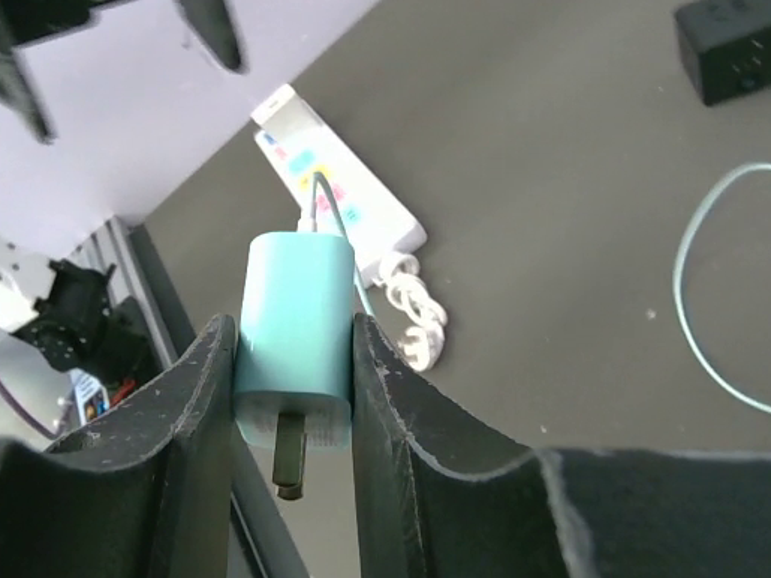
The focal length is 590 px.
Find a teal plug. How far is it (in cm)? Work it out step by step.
Pixel: (294, 355)
Opposite edges: (291, 497), (295, 233)
Size in pixels = √((295 - 291)² + (497 - 233)²) = 264 px
Physical size ≈ 6.0 cm
Depth = focal length · physical size / size in pixels = 590 · 6.0 / 264 = 13.4 cm
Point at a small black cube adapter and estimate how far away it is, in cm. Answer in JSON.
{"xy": [734, 32], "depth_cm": 41.4}
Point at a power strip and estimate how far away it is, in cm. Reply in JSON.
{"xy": [301, 145], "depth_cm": 67.4}
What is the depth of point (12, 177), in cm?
81.1
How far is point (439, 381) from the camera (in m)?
0.451
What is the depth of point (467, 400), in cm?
43.1
